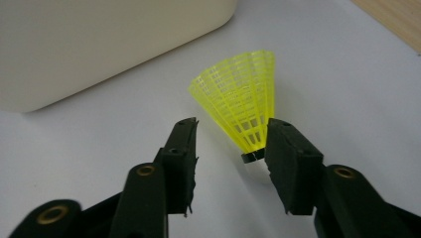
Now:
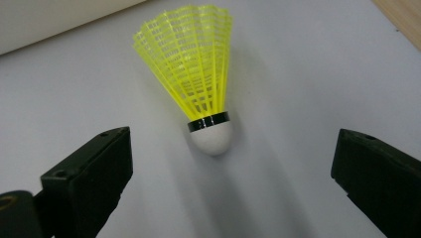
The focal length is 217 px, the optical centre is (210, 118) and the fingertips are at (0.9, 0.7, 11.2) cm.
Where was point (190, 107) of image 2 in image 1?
[245, 140]
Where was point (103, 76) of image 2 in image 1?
[152, 114]
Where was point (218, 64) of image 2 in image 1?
[269, 100]
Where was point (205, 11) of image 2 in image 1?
[256, 56]
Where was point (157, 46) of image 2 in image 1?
[216, 88]
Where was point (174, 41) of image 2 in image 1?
[232, 83]
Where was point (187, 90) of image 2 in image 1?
[243, 125]
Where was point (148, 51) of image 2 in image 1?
[206, 92]
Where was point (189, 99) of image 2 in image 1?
[245, 133]
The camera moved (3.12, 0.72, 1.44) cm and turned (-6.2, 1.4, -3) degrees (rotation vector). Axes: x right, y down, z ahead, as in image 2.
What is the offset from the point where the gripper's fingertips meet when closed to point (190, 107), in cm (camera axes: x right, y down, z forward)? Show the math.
Match in image 1: (245, 140)
Lens distortion: small
Without the rotation = (245, 140) rotated by (6.2, -1.4, 3) degrees = (239, 118)
Parallax in x = 239 - 190 = 49 px
Pixels from centre = 239 - 210 = 29 px
Depth = (focal length * move right - pixels from centre * move ahead) / parallax = (217 * 3.12 - 29 * 1.44) / 49 = (677.04 - 41.76) / 49 = 635.28 / 49 = 13.0 cm
Right of the camera = (x - centre x) * depth / focal length = (190 - 210) * 13.0 / 217 = -1.2 cm
Down from the camera = (y - centre y) * depth / focal length = (107 - 118) * 13.0 / 217 = -0.7 cm
Offset = (right, down, depth) - fingertips = (-1.2, -0.7, 13.0) - (0.9, 0.7, 11.2) = (-2.1, -1.4, 1.8) cm
Between the fingers? no
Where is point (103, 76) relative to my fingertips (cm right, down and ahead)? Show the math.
Match in image 1: (152, 114)
Lens distortion: small
Without the rotation = (152, 114) rotated by (6.2, -1.4, 3) degrees = (147, 87)
Parallax in x = 147 - 103 = 44 px
Pixels from centre = 147 - 210 = -63 px
Depth = (focal length * move right - pixels from centre * move ahead) / parallax = (217 * 3.12 - (-63) * 1.44) / 44 = (677.04 - (-90.72)) / 44 = 767.76 / 44 = 17.4 cm
Right of the camera = (x - centre x) * depth / focal length = (103 - 210) * 17.4 / 217 = -8.6 cm
Down from the camera = (y - centre y) * depth / focal length = (76 - 118) * 17.4 / 217 = -3.4 cm
Offset = (right, down, depth) - fingertips = (-8.6, -3.4, 17.4) - (0.9, 0.7, 11.2) = (-9.5, -4.1, 6.2) cm
Between the fingers? no
